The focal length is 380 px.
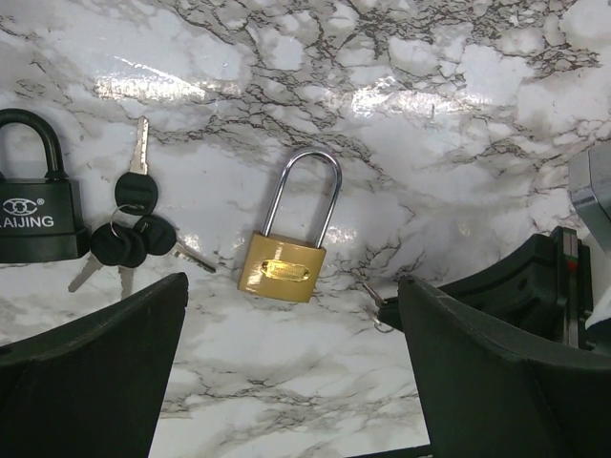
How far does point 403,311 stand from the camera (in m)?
0.142

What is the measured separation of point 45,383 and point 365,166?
0.244 m

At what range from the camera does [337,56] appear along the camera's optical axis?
253 millimetres

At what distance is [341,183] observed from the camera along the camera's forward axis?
0.276m

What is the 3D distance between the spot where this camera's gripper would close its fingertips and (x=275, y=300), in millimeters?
154

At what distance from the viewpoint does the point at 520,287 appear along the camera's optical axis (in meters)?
0.200

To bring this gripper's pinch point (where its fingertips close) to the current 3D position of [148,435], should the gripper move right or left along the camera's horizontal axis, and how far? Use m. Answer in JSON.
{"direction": "left", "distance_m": 0.043}

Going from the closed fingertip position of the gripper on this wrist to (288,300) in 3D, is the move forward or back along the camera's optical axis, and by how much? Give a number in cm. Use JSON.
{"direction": "forward", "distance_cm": 13.4}

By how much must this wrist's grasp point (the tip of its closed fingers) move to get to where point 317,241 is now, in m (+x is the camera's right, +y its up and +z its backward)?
(0.013, 0.012, -0.138)

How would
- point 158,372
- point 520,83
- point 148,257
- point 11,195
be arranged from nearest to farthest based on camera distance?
point 158,372 → point 11,195 → point 148,257 → point 520,83

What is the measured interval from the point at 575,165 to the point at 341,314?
7.81 inches

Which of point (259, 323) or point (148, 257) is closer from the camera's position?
point (148, 257)

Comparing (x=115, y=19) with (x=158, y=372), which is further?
(x=115, y=19)

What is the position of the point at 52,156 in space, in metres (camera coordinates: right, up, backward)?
(-0.152, 0.046, -0.220)

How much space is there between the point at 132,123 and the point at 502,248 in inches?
12.37

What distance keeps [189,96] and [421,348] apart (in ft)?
0.678

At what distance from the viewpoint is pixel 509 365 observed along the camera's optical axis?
6.7 cm

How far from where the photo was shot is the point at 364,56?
0.841ft

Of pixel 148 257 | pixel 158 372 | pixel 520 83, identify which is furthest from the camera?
pixel 520 83

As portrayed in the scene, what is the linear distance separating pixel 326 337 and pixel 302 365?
0.034 meters

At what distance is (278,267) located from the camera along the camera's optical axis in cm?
27.2

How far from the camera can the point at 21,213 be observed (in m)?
0.214

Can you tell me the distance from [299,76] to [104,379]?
0.718 ft

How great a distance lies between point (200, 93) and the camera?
0.240m

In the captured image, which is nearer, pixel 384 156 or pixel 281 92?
pixel 281 92

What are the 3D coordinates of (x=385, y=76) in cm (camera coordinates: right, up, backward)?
(5.5, 11.1, -26.4)

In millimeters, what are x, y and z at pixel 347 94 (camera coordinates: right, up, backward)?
(27, 97, -262)
